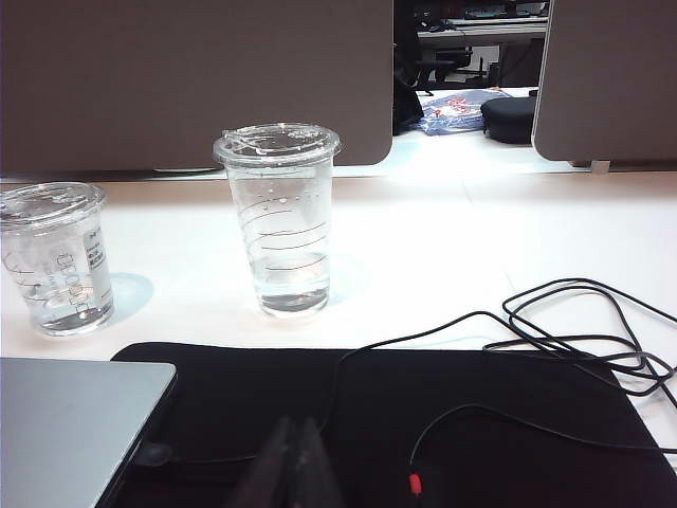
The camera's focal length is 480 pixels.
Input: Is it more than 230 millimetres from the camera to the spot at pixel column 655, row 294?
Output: yes
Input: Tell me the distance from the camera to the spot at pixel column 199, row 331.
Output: ~401 millimetres
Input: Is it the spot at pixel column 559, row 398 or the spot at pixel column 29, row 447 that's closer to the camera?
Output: the spot at pixel column 29, row 447
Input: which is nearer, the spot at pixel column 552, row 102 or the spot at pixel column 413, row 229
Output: the spot at pixel column 413, row 229
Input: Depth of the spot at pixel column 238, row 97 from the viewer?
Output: ~668 millimetres
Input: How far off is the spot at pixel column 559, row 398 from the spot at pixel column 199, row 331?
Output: ~275 millimetres
